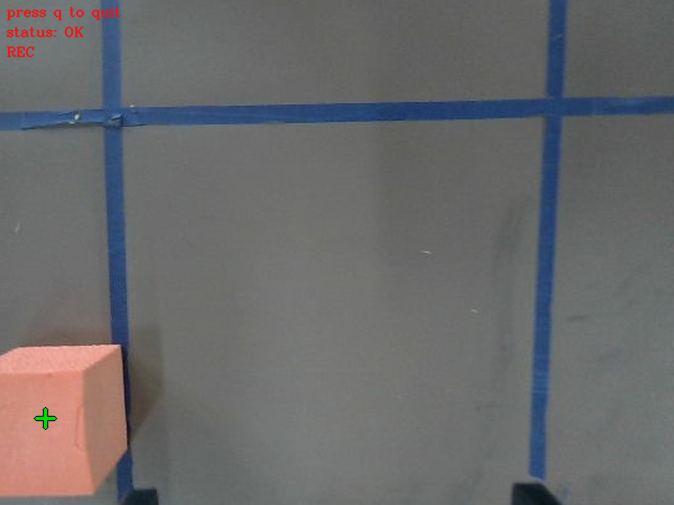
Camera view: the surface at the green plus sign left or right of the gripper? Left
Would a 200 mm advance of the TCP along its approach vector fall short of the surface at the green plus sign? No
